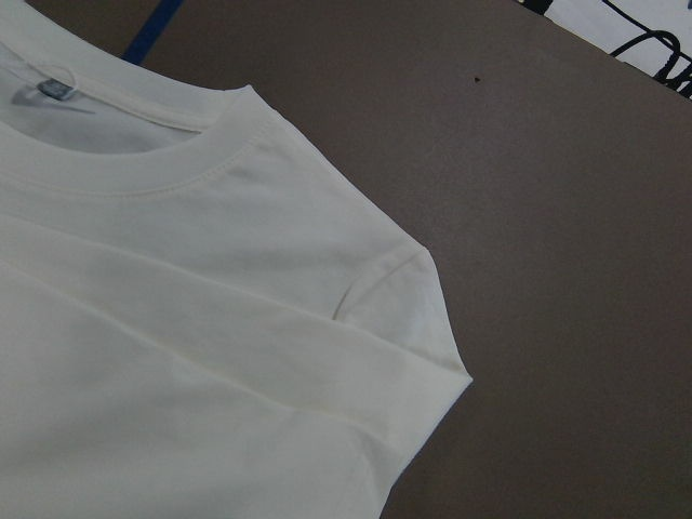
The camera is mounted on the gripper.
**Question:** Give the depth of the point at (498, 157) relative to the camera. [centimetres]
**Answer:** 31.7 centimetres

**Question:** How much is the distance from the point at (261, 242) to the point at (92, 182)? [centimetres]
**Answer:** 8.9 centimetres

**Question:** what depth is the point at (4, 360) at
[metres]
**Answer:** 0.218 metres

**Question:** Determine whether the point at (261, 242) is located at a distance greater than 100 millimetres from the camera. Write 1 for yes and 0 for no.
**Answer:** 1

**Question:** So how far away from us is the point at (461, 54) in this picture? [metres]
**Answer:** 0.333 metres

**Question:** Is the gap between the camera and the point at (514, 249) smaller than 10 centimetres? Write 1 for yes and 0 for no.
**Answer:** 0

